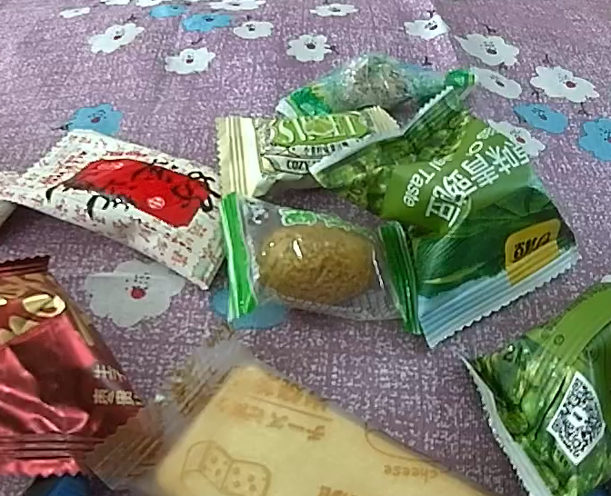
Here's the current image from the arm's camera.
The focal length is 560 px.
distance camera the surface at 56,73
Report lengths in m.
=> 0.223 meters
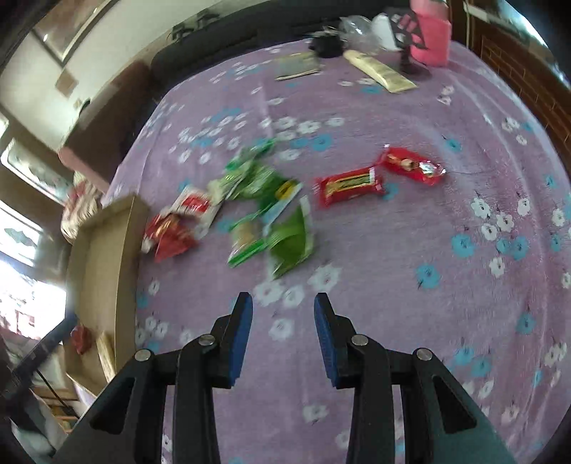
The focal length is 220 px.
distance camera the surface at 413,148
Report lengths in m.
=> 0.190 meters
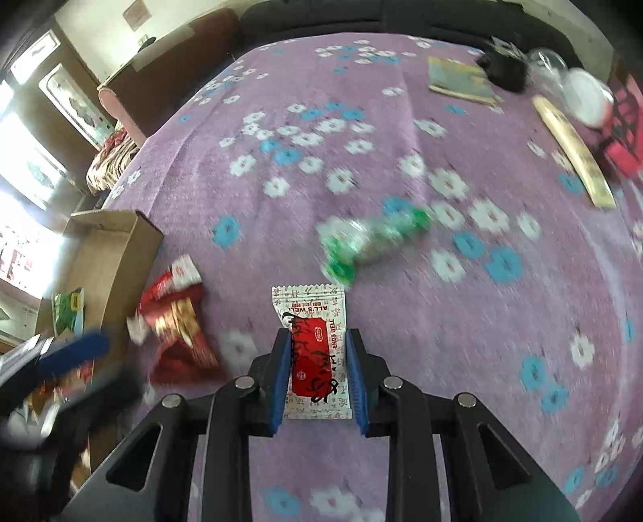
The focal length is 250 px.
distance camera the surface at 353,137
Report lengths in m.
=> 0.178 meters
